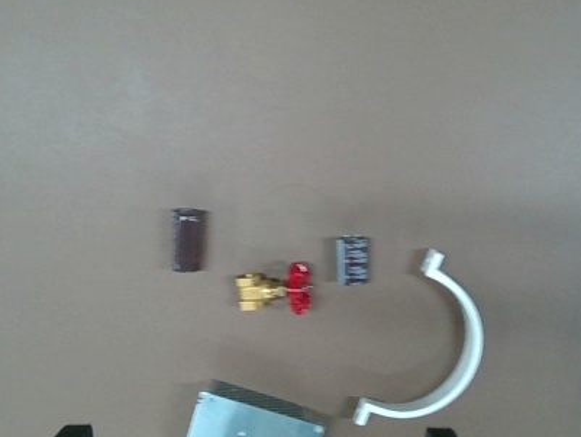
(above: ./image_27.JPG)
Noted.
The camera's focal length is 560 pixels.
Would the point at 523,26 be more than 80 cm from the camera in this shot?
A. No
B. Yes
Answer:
A.
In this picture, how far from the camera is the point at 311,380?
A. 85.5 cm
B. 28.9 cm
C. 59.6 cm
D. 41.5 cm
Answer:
C.
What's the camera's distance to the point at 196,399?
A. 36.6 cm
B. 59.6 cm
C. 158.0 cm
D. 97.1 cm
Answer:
B.
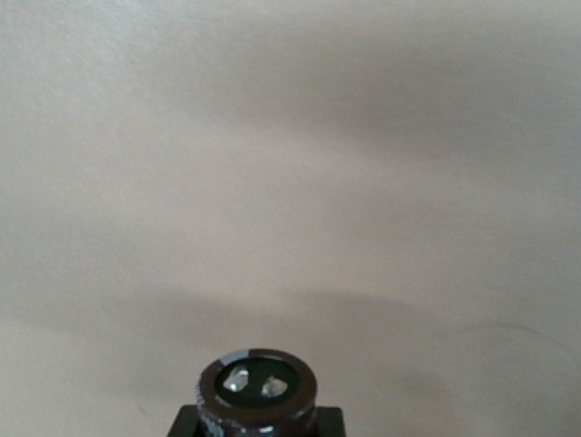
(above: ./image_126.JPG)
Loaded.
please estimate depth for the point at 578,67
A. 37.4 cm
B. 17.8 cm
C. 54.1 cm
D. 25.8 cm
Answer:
B.
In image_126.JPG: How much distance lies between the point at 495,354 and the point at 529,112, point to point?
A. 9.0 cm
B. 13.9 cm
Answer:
A.
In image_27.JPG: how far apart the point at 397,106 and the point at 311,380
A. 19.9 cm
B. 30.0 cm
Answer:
B.
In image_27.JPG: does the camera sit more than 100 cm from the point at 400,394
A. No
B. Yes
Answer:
A.
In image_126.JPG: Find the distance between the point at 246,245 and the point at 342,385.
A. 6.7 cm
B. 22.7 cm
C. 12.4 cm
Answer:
A.
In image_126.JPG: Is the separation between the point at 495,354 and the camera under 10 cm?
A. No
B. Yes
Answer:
A.
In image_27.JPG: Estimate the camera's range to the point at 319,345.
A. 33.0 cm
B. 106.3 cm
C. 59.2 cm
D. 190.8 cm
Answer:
C.
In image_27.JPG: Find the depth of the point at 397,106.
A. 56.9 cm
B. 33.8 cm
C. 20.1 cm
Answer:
A.
